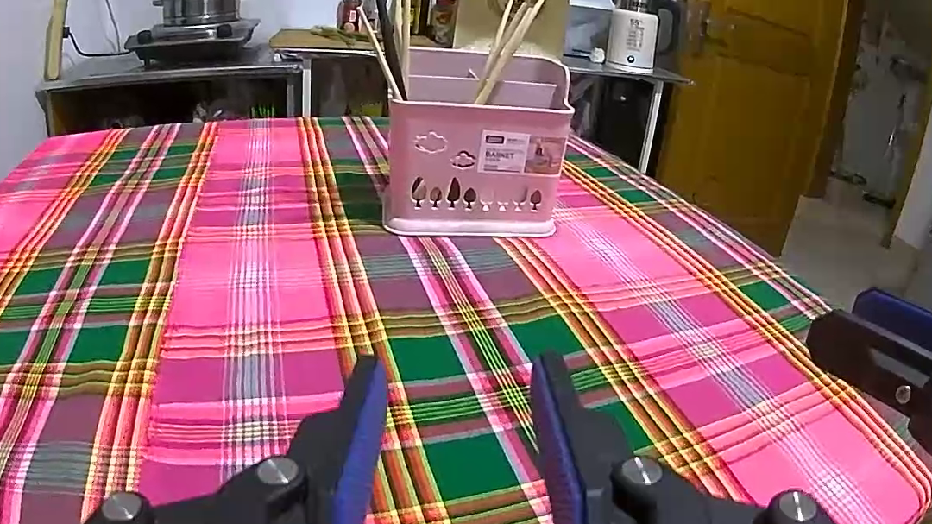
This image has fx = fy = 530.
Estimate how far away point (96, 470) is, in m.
0.185
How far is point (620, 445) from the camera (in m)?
0.083
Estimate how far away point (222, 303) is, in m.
0.316
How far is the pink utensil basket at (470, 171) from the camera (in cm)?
42.4
